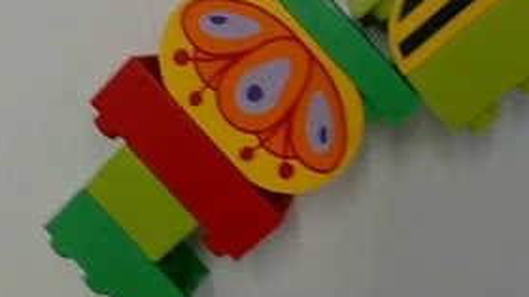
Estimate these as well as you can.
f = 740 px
Next: overall length of the lime green brick located at 133,195. Measure in millimeters.
Answer: approximately 31 millimeters
Any idea how wide the lime green brick located at 133,195 is in millimeters?
Answer: approximately 18 millimeters
